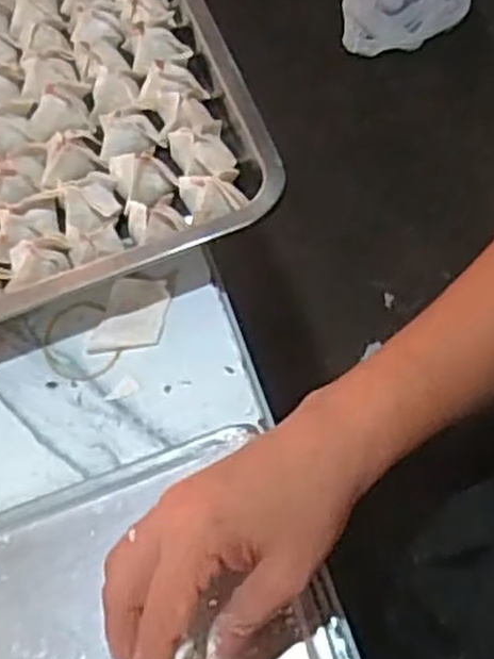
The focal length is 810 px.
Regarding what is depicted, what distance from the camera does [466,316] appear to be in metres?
0.393

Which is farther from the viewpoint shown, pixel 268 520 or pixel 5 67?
pixel 5 67

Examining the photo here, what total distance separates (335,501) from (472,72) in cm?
139.6

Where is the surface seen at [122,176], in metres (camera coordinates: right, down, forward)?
(-0.084, -0.105, 0.555)

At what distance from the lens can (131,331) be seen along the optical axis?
0.513 metres

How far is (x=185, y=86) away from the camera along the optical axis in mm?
580

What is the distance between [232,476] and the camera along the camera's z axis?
0.374 meters

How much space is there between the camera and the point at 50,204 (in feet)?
1.814

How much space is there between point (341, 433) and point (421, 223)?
49.36 inches

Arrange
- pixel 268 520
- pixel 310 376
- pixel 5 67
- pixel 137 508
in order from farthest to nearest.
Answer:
pixel 310 376 > pixel 5 67 > pixel 137 508 > pixel 268 520

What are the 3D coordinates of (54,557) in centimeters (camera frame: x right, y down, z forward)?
(-9.8, 11.5, 45.6)

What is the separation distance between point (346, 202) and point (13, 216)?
109.9 cm

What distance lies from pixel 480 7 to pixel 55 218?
1.290m

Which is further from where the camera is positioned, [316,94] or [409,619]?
[316,94]

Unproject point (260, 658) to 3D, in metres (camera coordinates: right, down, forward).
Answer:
(0.008, 0.151, 0.406)

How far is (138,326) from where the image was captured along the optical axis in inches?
20.28

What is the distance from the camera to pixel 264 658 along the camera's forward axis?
40.7cm

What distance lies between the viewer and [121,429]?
0.488m

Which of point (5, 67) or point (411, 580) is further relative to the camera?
point (5, 67)

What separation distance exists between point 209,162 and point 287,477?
0.833 ft

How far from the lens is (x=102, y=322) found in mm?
517

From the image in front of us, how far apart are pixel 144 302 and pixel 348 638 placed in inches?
8.95

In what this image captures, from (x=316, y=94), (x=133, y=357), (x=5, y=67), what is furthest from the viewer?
(x=316, y=94)
